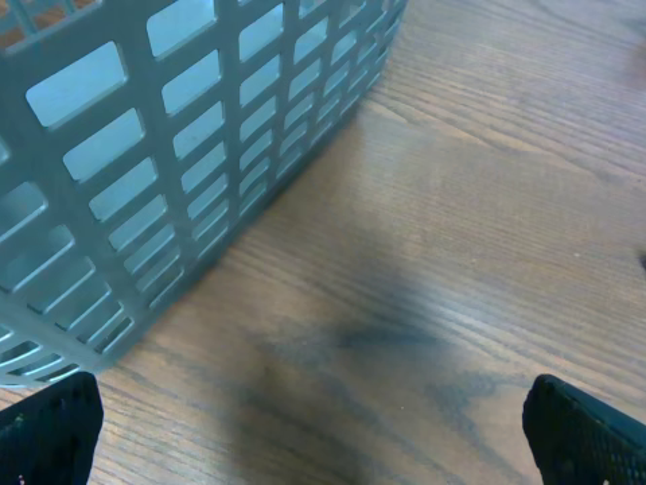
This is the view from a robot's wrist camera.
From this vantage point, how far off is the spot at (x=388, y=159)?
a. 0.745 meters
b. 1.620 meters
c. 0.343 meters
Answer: c
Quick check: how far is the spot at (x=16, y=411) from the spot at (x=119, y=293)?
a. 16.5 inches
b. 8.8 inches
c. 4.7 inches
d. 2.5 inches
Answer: c
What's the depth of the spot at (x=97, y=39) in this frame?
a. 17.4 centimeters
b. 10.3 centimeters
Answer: b
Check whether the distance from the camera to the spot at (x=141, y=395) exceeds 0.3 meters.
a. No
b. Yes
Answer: a
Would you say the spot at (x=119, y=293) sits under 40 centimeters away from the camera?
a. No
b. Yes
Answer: b
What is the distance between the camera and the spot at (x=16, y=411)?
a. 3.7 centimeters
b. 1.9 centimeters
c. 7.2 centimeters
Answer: c
